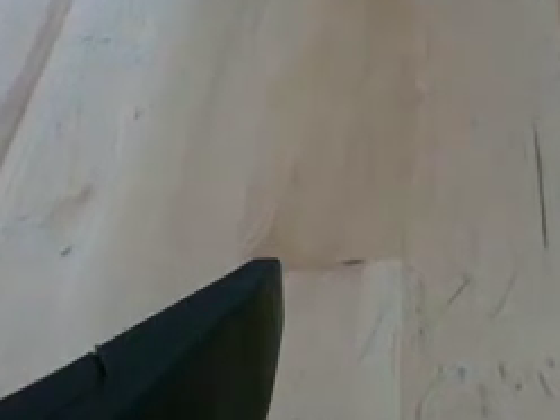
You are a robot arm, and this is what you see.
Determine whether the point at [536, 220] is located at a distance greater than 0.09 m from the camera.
yes
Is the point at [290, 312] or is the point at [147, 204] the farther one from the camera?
point at [147, 204]
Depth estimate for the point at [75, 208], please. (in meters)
0.226
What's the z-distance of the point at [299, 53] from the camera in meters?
0.229
